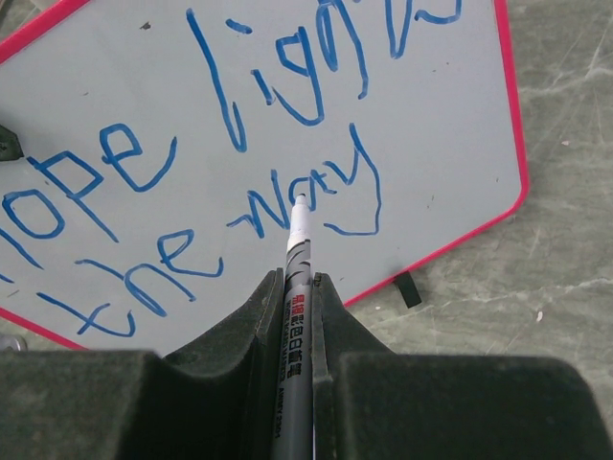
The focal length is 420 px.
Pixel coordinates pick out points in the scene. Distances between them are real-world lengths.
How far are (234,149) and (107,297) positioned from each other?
135 millimetres

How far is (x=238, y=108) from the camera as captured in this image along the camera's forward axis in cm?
21.4

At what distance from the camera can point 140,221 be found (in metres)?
0.24

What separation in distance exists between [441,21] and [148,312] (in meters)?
0.26

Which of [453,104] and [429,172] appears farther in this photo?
[429,172]

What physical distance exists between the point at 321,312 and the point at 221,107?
0.477 feet

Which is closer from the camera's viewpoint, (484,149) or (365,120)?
(365,120)

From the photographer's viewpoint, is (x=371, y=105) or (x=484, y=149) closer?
(x=371, y=105)

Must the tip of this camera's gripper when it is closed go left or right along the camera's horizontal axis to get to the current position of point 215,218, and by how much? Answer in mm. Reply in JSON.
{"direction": "left", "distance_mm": 53}

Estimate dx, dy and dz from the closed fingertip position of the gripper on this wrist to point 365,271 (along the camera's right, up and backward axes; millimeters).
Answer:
(49, -15, -178)

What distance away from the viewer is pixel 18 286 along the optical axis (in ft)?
0.83

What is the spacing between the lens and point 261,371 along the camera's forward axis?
8.5 centimetres

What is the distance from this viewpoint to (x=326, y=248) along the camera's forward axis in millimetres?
297

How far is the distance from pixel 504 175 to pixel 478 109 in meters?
0.07

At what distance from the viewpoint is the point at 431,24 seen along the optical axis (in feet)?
0.69

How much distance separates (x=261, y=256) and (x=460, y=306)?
0.584 feet

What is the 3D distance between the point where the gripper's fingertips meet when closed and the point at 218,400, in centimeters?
9.6

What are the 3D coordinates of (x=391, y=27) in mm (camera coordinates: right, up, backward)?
(43, 102, -206)

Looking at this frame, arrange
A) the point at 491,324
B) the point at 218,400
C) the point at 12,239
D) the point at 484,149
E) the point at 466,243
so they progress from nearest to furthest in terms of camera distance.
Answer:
the point at 218,400
the point at 12,239
the point at 484,149
the point at 491,324
the point at 466,243

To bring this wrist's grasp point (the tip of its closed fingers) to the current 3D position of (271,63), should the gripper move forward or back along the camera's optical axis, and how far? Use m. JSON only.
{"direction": "forward", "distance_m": 0.054}

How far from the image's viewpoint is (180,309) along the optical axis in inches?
11.80

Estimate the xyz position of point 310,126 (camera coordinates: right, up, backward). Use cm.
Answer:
(0.3, 5.7, -23.1)

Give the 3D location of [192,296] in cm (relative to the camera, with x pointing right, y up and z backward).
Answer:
(-8.0, -4.7, -29.4)

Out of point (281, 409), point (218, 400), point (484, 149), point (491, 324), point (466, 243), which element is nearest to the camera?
point (218, 400)

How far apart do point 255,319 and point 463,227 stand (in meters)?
0.26

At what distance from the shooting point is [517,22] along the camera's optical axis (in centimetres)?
40.0

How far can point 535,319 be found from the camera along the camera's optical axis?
1.072ft
